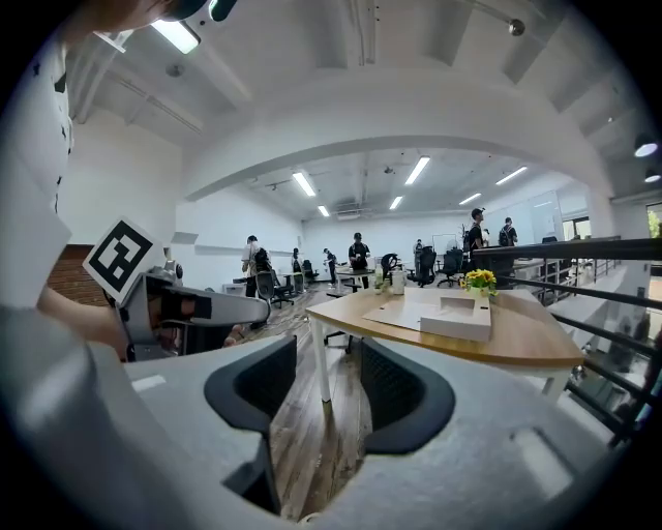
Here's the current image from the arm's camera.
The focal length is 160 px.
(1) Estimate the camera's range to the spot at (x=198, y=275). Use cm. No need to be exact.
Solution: 220
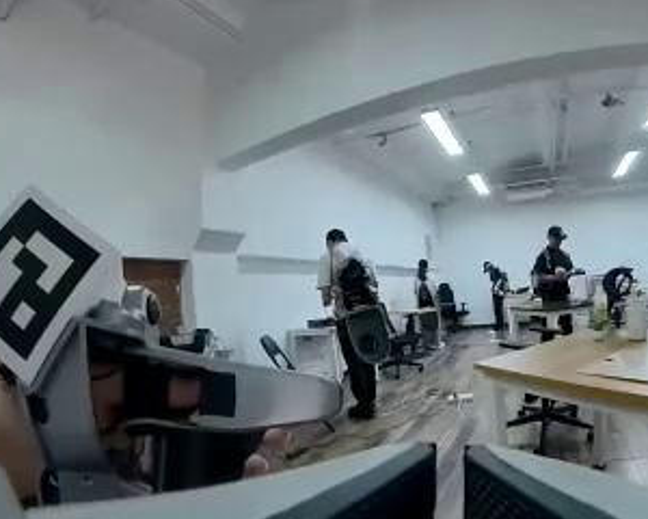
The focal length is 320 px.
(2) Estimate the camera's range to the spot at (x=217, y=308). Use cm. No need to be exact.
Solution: 281
